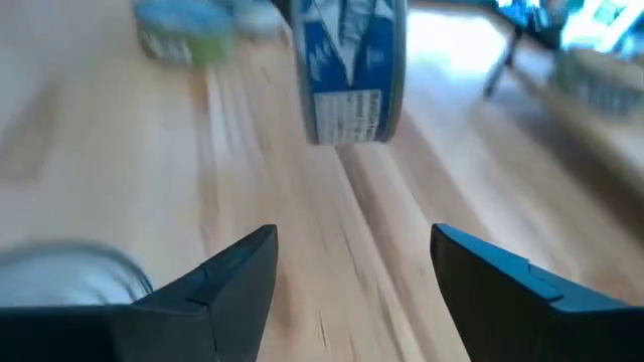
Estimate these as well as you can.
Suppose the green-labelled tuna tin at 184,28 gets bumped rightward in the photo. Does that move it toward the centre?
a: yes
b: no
a
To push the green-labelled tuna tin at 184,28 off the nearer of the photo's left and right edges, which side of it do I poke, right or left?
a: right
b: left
a
